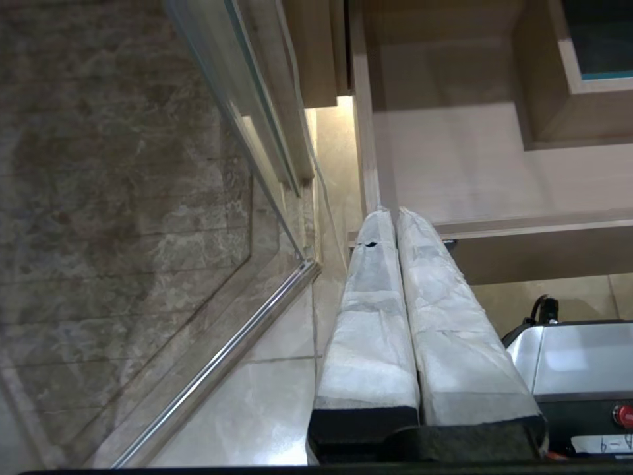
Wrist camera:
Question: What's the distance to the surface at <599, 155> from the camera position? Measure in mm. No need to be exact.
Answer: approximately 573 mm

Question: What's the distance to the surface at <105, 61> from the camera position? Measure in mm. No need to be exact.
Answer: approximately 928 mm

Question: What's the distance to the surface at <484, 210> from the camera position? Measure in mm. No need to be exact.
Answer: approximately 557 mm

